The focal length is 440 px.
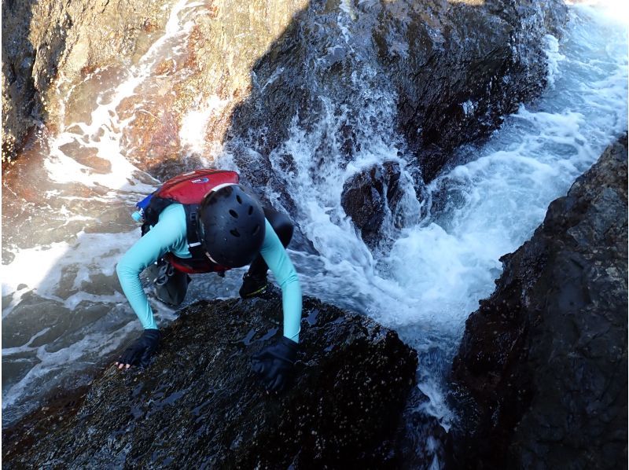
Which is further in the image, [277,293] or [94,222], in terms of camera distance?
[94,222]

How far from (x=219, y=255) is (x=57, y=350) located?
284 cm

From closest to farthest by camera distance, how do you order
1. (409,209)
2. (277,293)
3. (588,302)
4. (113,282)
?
1. (588,302)
2. (277,293)
3. (113,282)
4. (409,209)

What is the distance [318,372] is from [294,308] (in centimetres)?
58

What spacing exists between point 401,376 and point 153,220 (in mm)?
2549

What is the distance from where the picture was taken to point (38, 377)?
4.41 m

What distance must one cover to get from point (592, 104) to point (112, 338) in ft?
27.9

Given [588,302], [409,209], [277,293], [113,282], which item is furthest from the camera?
[409,209]

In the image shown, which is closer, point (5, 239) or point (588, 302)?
point (588, 302)

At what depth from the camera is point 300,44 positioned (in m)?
6.86

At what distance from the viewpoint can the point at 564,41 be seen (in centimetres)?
912

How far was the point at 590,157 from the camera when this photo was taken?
6.81 meters

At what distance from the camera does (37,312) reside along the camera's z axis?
16.6ft

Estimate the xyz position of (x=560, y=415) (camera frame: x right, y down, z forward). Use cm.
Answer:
(169, 124, 304)

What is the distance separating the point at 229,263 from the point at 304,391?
1.18m

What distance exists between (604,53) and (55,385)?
37.3 feet

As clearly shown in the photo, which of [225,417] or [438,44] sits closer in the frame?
[225,417]

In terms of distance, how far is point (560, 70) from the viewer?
8.38m

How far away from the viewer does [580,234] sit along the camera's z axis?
10.9 feet

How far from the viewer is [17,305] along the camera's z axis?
5145mm

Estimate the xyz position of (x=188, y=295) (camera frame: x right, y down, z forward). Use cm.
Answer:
(-151, 73, 529)

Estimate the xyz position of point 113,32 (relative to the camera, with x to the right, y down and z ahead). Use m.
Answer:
(-3.25, -3.27, 7.14)

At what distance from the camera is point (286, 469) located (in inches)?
127
